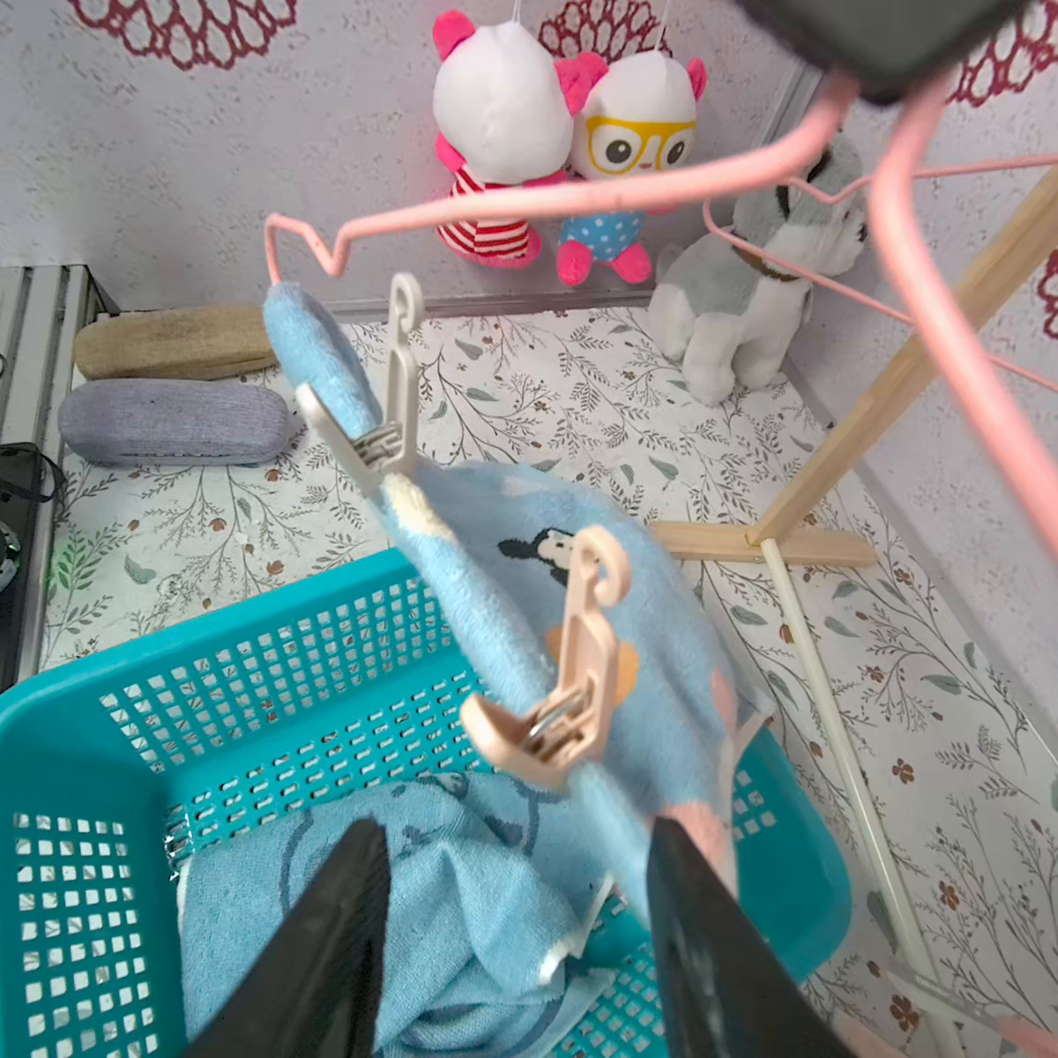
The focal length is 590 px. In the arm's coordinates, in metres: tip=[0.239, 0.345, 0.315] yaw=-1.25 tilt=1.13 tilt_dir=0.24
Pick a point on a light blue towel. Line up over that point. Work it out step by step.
Light blue towel: pixel (495, 897)
Where the gripper would land: (429, 959)
Offset right in the picture ≈ 0.027 m
Offset up in the picture ≈ 0.021 m
Picture right, in the arm's axes = (cos(yaw), sin(yaw)) = (cos(-1.25), sin(-1.25)) = (0.315, -0.949)
Picture up, in the arm's axes = (-sin(yaw), cos(yaw)) = (0.949, 0.315)
Move = offset right · picture right + offset up · picture up = 0.027 · (0.315, -0.949) + 0.021 · (0.949, 0.315) = (0.028, -0.019) m
Goal = tip + move = (0.239, 0.345) + (0.028, -0.019) = (0.267, 0.326) m
Distance to move = √(0.028² + (-0.019)²) = 0.034 m
Lined up already (within 0.02 m)? 0.034 ≥ 0.02, so no
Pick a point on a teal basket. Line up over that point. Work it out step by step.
Teal basket: pixel (295, 699)
Where the gripper would land: (429, 959)
Offset right in the picture ≈ -0.092 m
Offset up in the picture ≈ 0.122 m
Picture right, in the arm's axes = (cos(yaw), sin(yaw)) = (cos(-1.25), sin(-1.25)) = (0.315, -0.949)
Picture up, in the arm's axes = (-sin(yaw), cos(yaw)) = (0.949, 0.315)
Move = offset right · picture right + offset up · picture up = -0.092 · (0.315, -0.949) + 0.122 · (0.949, 0.315) = (0.087, 0.126) m
Goal = tip + move = (0.239, 0.345) + (0.087, 0.126) = (0.326, 0.471) m
Distance to move = √(0.087² + 0.126²) = 0.153 m
Lined up already (within 0.02 m)? 0.153 ≥ 0.02, so no
